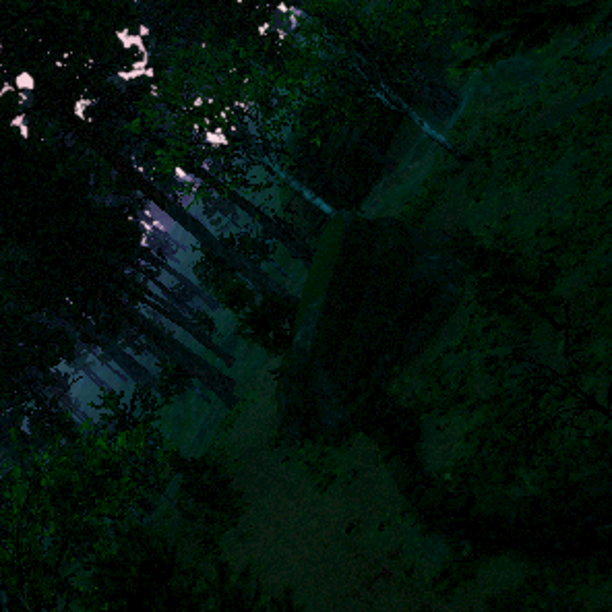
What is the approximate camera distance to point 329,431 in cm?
2588

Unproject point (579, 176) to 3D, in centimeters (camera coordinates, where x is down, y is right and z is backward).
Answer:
(-436, 878, -2370)

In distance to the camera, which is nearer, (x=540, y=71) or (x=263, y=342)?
(x=263, y=342)

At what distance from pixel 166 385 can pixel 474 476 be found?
38935mm

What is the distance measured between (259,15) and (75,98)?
585 inches

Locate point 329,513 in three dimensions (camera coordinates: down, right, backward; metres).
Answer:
(6.47, 0.57, -21.72)

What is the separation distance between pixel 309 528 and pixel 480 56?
15.0 meters

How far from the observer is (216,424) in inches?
1640

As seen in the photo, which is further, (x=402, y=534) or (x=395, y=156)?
(x=395, y=156)

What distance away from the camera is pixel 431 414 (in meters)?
20.7

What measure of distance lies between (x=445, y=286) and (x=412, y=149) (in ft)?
97.4

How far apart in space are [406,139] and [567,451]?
42879mm

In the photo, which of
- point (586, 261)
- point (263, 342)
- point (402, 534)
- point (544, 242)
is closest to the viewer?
point (402, 534)

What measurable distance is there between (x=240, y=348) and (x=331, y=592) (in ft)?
116

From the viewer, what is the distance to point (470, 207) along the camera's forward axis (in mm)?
27425

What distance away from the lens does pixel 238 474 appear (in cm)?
3160

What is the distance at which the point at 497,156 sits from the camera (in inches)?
1133

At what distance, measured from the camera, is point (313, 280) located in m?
25.4

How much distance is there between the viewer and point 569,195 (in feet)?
77.1

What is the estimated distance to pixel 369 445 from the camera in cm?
2393

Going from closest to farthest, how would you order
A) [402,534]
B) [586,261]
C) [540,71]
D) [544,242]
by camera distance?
[402,534] < [586,261] < [544,242] < [540,71]

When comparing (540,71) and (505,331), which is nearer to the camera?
(505,331)

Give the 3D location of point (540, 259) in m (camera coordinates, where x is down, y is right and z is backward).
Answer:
(-1.56, 7.21, -22.73)
